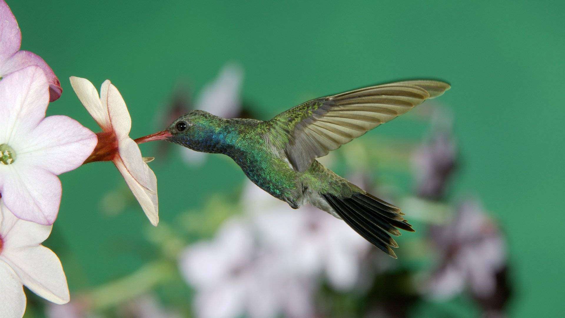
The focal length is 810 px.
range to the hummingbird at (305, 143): 25.3cm
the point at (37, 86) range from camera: 21.0cm
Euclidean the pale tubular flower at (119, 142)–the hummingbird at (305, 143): 6.2cm
